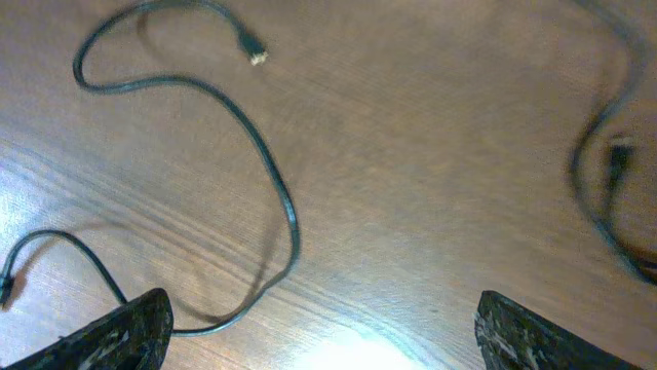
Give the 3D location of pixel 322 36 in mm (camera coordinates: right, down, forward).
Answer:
(-2, -130, 294)

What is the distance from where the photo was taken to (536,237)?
0.292 meters

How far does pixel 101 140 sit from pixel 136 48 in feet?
0.292

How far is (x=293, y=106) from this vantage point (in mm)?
296

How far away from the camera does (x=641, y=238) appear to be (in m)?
0.289

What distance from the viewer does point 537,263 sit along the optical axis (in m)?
0.292

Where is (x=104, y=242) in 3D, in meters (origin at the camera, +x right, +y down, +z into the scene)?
(-0.203, 0.053, 0.303)

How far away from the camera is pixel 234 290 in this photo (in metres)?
0.300

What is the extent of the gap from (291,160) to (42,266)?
251mm

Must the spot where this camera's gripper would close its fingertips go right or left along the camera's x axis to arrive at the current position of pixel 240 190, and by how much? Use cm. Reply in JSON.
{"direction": "left", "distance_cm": 7.6}

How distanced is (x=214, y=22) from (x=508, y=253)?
333 mm

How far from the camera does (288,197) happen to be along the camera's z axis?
0.974 ft

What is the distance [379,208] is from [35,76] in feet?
1.101

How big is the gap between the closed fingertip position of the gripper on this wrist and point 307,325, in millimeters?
224

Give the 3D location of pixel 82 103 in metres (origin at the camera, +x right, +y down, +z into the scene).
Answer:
(-0.222, -0.074, 0.302)

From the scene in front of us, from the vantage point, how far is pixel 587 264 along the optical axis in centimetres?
29.1

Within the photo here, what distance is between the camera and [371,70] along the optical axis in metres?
0.294

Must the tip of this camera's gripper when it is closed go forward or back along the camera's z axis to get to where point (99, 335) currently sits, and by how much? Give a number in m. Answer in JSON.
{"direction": "back", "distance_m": 0.029}

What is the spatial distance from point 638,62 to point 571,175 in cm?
11.2

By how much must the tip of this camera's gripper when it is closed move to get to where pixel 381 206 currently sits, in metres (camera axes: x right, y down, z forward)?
(0.050, -0.015, 0.200)

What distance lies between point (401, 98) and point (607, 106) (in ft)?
0.588

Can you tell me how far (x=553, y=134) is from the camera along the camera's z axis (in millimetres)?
290
